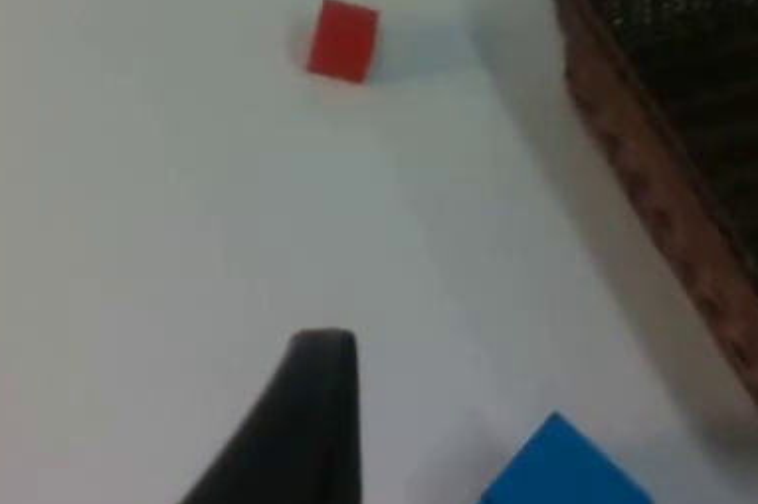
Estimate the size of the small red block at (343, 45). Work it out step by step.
Actual size ≈ 3.7 cm
Endpoints: (335, 78), (353, 5)
Size in the image = √((353 − 335)² + (78 − 5)²) = 75 px
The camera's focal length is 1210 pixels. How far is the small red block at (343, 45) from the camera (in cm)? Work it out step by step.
Distance from the camera = focal length × actual size / size in the image = 1210 × 3.7 / 75 = 59.7 cm
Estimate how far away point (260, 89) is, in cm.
58.8
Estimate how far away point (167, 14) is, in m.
0.603
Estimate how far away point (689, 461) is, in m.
0.519
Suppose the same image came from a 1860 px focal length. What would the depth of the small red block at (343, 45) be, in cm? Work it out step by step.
Distance from the camera = focal length × actual size / size in the image = 1860 × 3.7 / 75 = 91.8 cm
